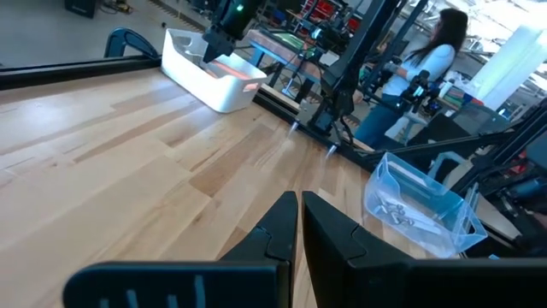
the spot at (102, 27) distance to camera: 2.886 meters
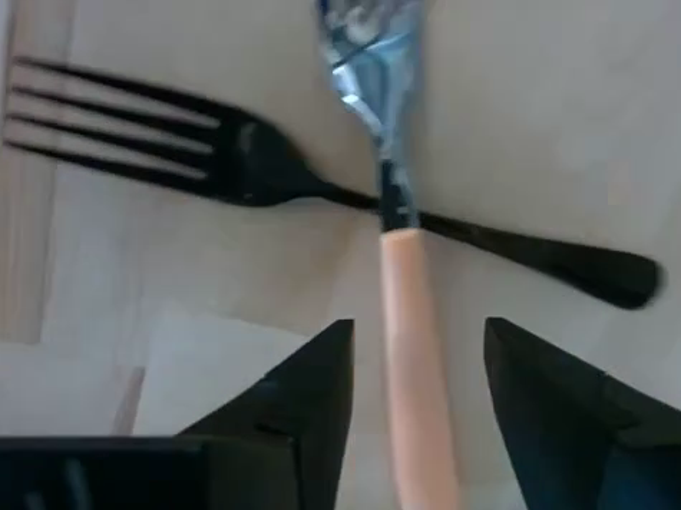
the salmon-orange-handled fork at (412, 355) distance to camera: 0.131 meters
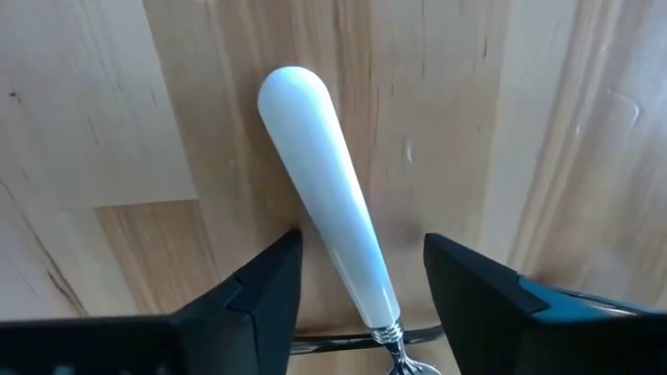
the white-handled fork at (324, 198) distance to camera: 0.087 meters
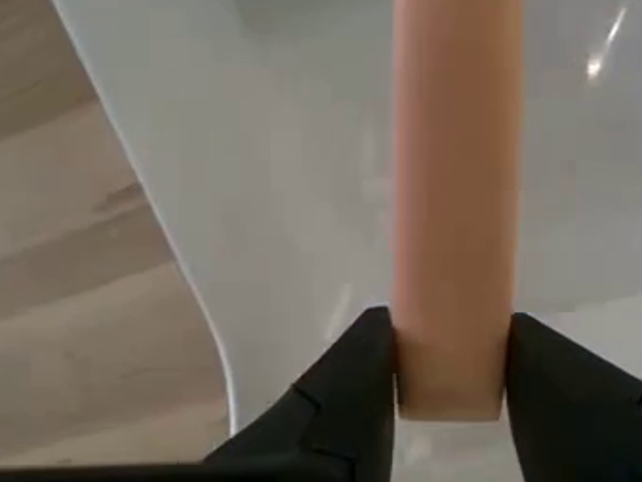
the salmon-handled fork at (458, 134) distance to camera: 0.093 meters
